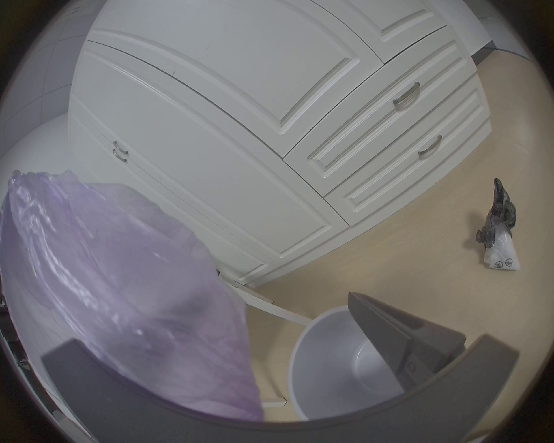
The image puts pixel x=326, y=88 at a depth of 11.2 in.
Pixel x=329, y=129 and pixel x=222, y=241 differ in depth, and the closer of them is pixel x=329, y=129.
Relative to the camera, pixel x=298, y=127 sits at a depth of 14.2 in.
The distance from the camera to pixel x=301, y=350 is 9.6 in.
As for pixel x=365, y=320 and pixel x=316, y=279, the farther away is pixel x=316, y=279.
